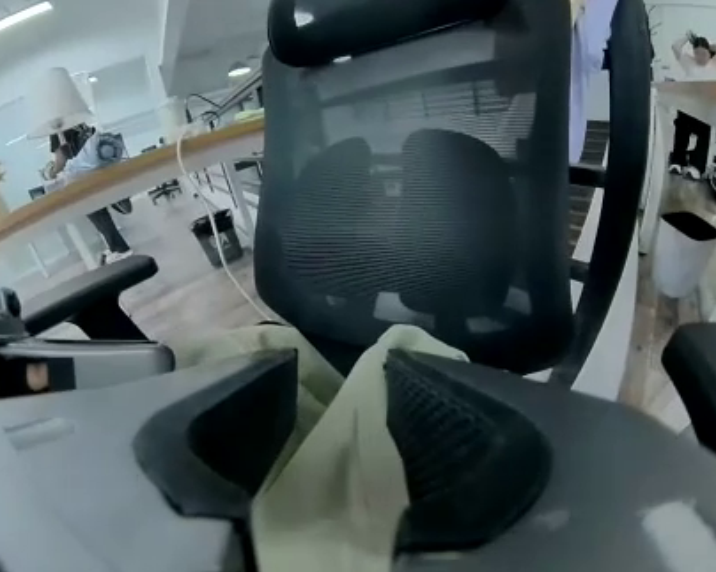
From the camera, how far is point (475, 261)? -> Approx. 294 mm.
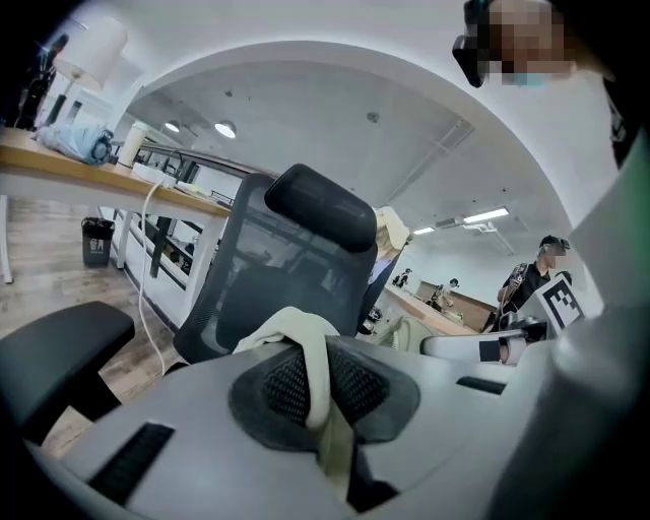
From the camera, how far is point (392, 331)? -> Approx. 176 mm.
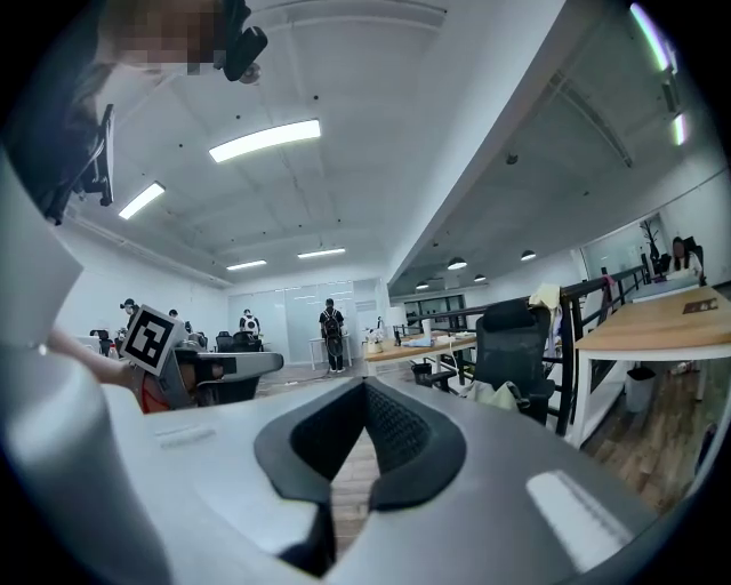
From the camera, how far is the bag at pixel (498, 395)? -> Approx. 631 mm.
